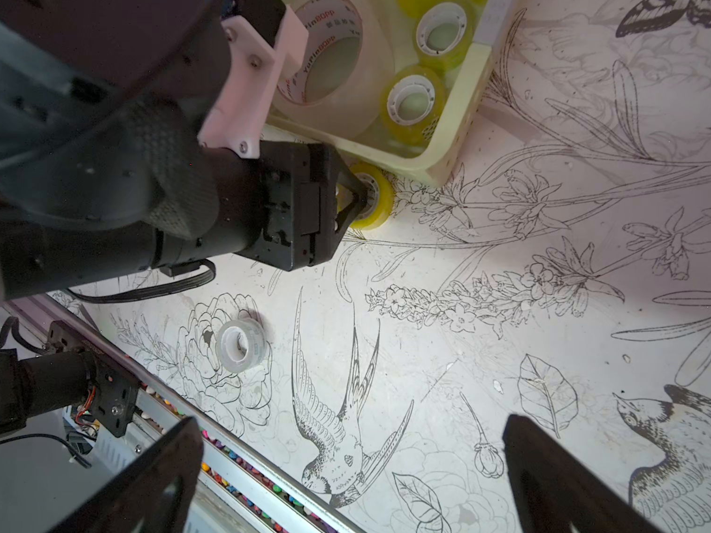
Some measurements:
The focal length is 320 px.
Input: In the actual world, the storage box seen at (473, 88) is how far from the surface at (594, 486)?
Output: 15.3 centimetres
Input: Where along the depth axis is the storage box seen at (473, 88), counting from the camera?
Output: 15.5 centimetres
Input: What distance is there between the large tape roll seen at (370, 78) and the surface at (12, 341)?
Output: 67.2 centimetres
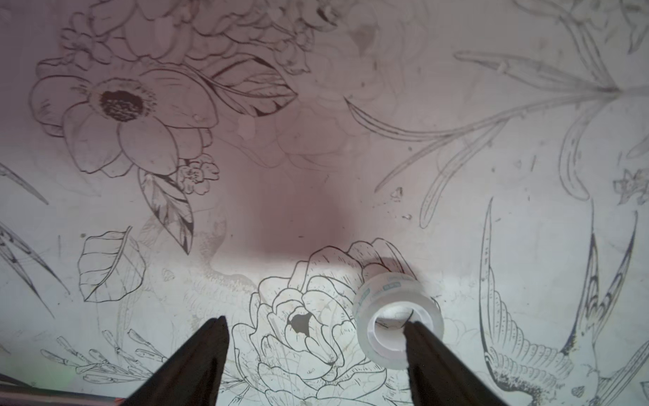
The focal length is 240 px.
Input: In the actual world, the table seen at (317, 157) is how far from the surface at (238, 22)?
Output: 7.1 centimetres
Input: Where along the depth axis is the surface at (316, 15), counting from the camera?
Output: 11.1 centimetres
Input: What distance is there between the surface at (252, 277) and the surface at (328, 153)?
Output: 8.2 centimetres
